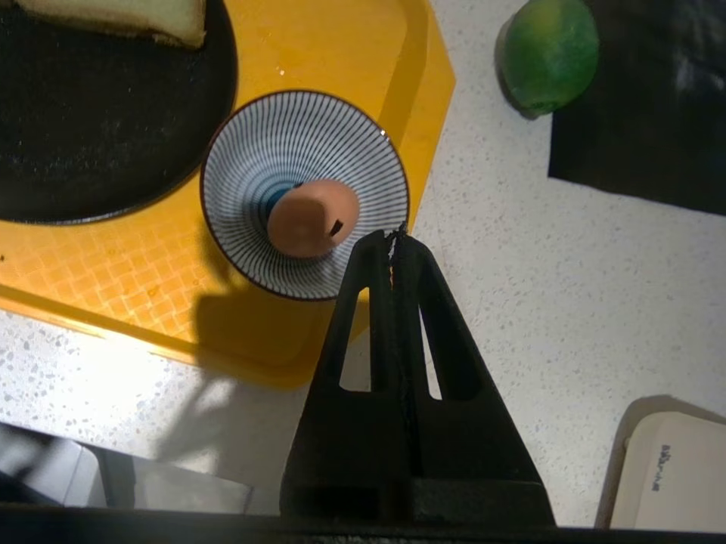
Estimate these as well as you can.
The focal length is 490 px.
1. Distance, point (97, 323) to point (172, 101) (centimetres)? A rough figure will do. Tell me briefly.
About 14 cm.
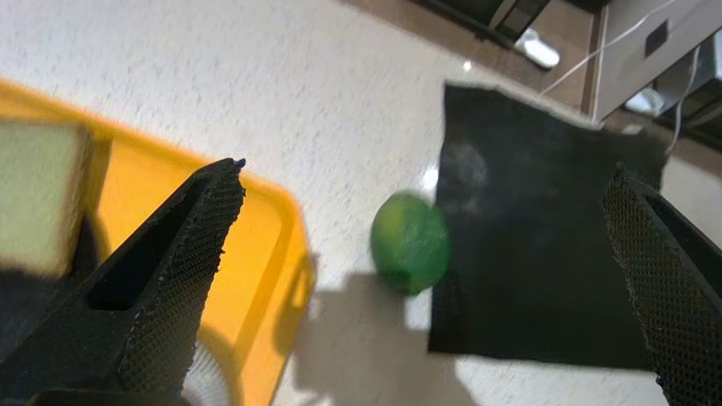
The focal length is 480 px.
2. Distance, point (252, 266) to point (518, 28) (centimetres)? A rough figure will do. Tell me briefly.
About 154 cm.
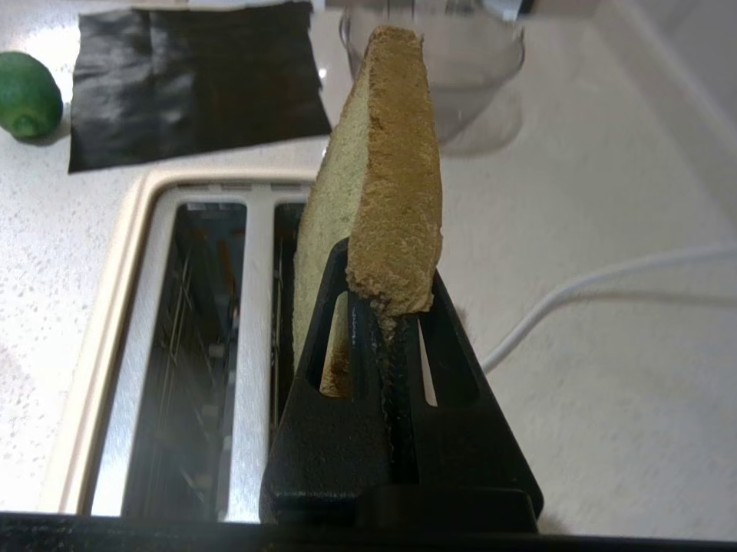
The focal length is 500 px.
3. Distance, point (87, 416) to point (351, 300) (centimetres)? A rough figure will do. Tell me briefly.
About 11 cm.
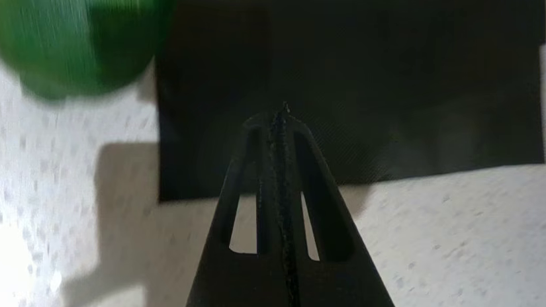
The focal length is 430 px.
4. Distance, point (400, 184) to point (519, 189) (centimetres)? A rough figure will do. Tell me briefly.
About 9 cm.
